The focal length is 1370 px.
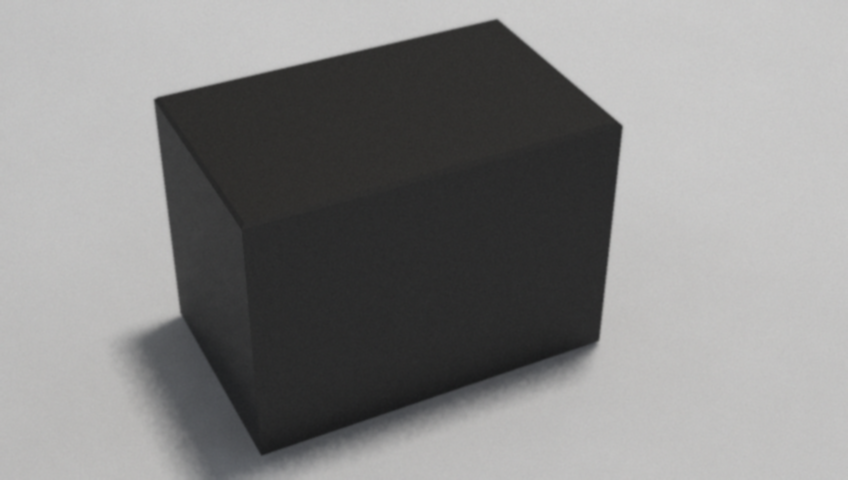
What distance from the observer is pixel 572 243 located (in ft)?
0.91

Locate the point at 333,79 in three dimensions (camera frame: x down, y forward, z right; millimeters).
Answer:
(-32, 276, -18)

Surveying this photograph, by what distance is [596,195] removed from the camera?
27.2cm

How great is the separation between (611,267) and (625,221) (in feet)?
0.06

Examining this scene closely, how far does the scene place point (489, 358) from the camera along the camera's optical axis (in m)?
0.28

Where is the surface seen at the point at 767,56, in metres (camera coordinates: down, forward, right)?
(-0.054, 0.402, 0.100)

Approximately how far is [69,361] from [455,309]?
8.5cm

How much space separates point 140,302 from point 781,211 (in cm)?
15.6

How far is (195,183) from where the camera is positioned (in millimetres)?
258

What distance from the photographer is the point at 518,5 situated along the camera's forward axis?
42.7 centimetres

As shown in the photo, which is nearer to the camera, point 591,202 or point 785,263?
point 591,202

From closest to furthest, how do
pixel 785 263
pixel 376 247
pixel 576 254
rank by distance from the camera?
pixel 376 247, pixel 576 254, pixel 785 263

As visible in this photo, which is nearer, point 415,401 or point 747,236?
point 415,401

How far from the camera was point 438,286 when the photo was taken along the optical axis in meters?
0.27

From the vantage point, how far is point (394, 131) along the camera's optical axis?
0.26m

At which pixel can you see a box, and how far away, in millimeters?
[386,225], 250 millimeters

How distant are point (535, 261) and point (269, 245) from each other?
0.195ft

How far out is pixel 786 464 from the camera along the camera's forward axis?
26.8cm
